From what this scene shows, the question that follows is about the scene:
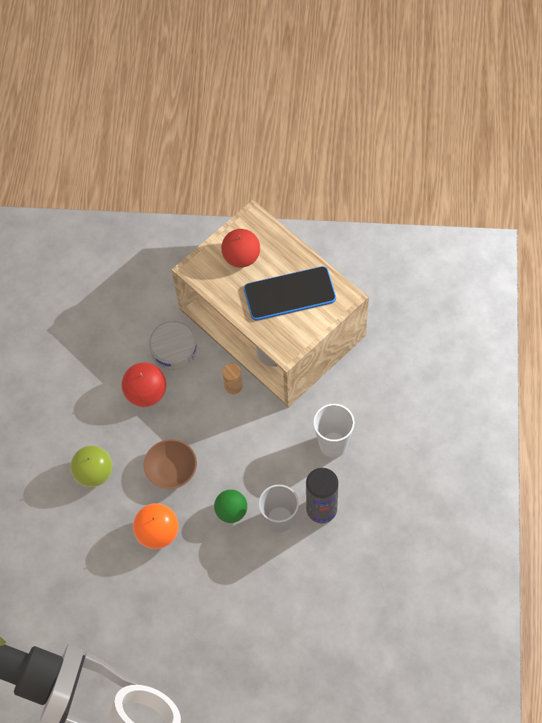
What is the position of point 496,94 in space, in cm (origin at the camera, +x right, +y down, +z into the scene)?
(60.4, -71.5, 365.9)

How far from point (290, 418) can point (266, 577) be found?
0.960ft

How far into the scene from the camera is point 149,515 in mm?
2277

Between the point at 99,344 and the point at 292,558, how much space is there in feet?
1.758

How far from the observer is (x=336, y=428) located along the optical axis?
7.839 ft

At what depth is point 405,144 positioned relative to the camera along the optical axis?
3.598m

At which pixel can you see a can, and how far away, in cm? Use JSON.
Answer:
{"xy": [322, 495], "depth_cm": 221.6}

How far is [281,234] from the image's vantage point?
2413 millimetres

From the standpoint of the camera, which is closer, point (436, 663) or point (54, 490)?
point (436, 663)

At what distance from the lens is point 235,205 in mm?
3533

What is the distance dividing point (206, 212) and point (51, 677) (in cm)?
186.4

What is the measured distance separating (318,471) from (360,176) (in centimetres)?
148.8

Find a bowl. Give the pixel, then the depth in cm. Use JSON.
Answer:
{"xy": [170, 464], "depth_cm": 238.6}

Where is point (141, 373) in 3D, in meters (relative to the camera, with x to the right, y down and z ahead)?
(-0.225, 0.020, 2.376)

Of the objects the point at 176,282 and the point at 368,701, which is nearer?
the point at 368,701

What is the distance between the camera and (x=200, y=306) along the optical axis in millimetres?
2514

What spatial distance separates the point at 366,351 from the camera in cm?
247.4

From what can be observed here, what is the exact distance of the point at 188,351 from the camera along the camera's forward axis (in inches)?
96.28
